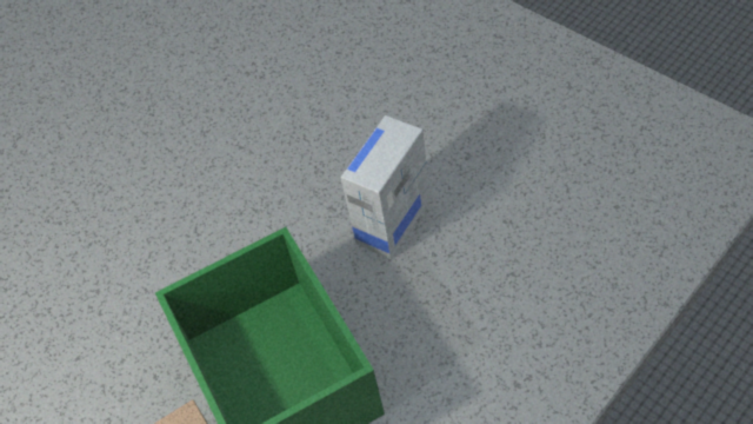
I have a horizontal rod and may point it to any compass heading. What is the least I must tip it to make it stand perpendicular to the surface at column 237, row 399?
~90 deg.
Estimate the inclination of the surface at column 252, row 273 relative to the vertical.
~0 deg.
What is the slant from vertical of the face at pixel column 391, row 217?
~0 deg.
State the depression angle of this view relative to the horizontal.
~54 deg.
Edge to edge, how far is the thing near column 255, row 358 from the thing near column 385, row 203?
~6 centimetres.
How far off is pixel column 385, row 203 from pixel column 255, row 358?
~18 centimetres.
